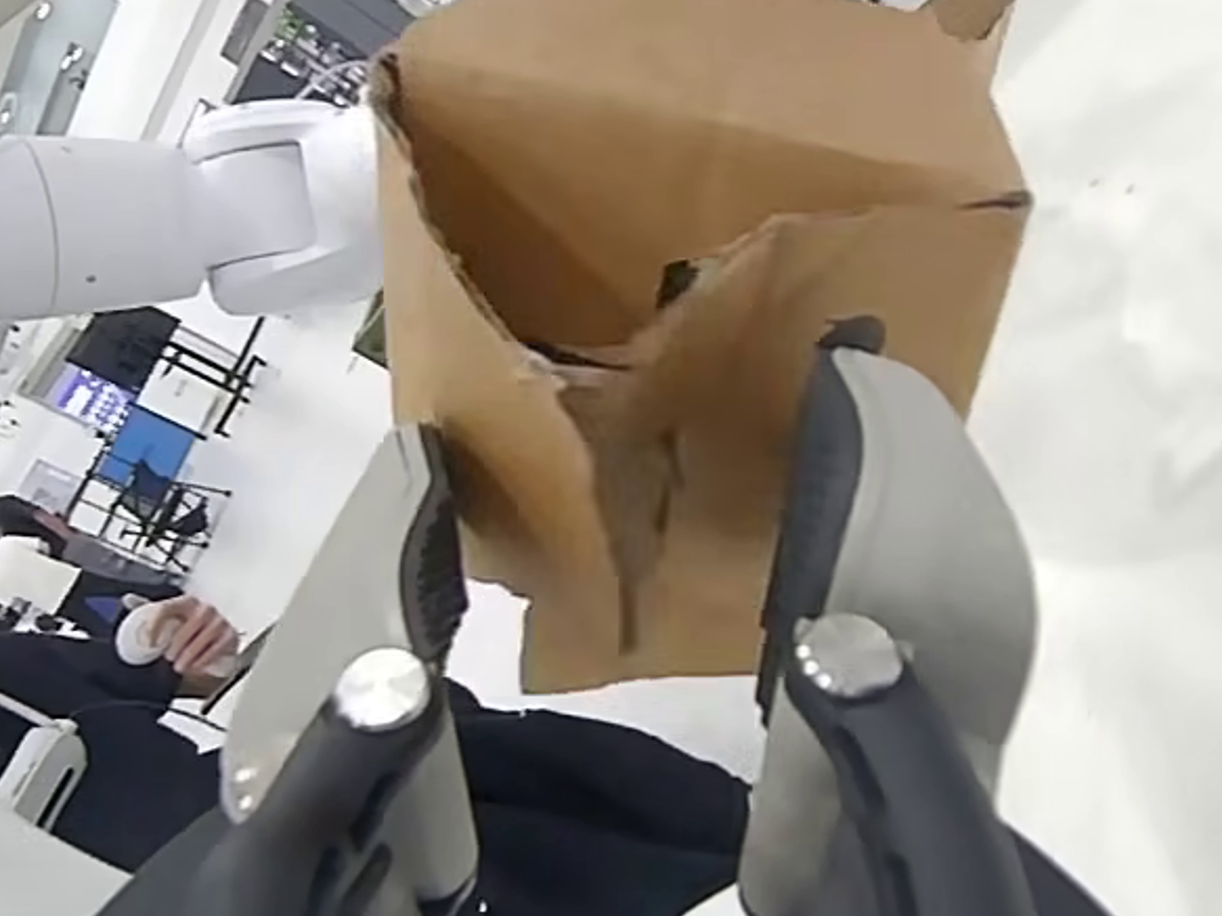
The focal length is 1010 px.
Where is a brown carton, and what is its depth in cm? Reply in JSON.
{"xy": [644, 179], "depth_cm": 12.9}
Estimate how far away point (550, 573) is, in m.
0.14
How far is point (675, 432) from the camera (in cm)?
12.8
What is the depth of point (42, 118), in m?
5.51
